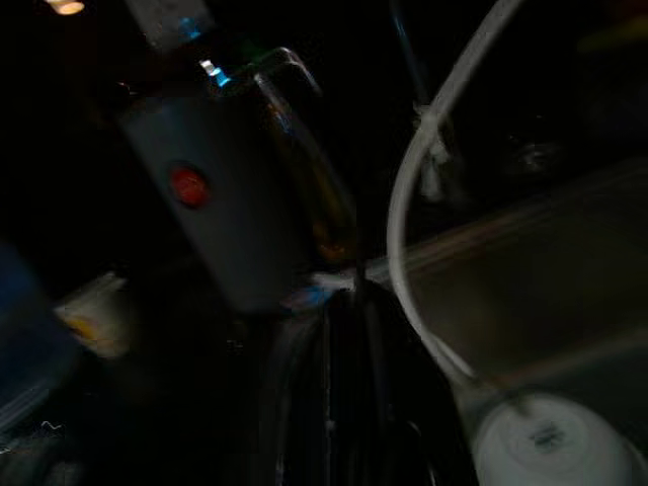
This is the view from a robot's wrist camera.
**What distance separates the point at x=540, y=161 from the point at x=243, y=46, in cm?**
38.9 cm

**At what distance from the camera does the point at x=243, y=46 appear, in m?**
0.499 m

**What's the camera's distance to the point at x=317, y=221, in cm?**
50.5 cm

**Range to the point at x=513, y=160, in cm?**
51.4 cm

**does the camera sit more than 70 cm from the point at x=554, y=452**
No

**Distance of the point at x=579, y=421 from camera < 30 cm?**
No

